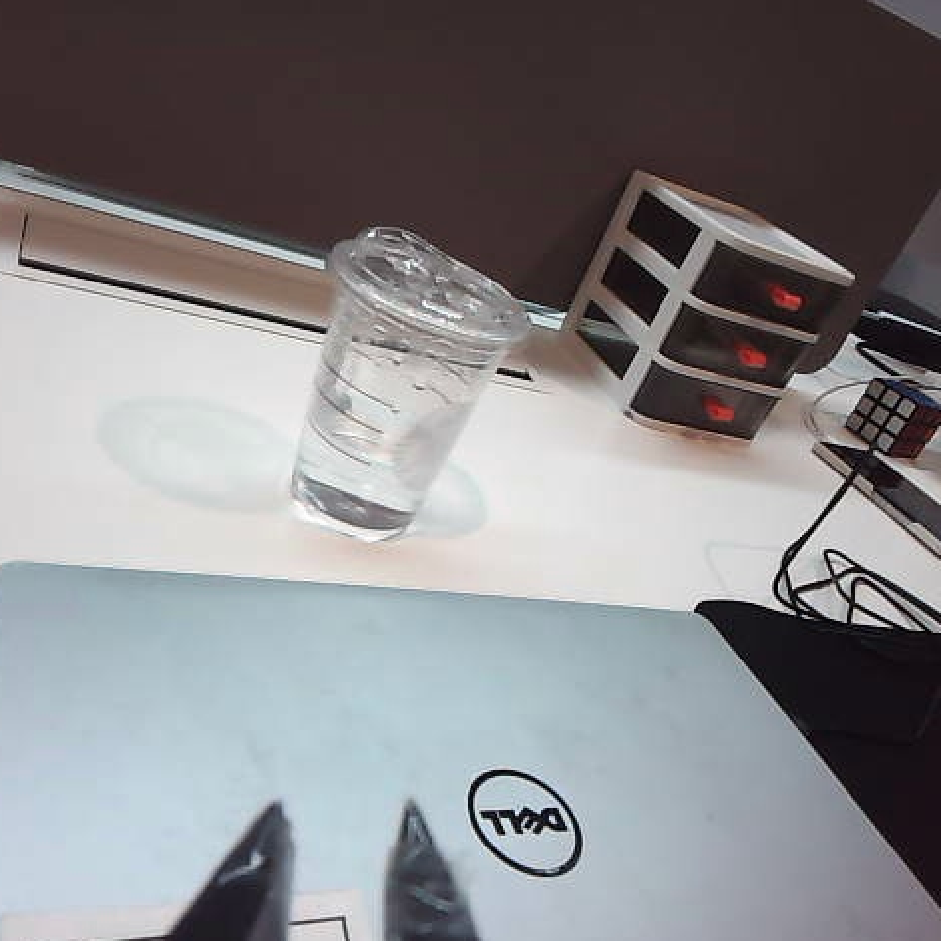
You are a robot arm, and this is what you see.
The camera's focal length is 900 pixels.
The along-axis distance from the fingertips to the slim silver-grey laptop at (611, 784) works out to 16.3 cm.
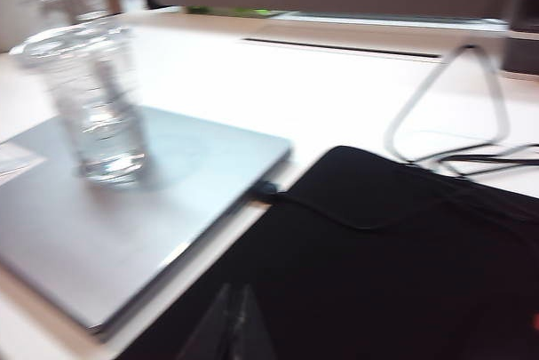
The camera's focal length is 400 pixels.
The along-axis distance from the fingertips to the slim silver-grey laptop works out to 15.4 cm.
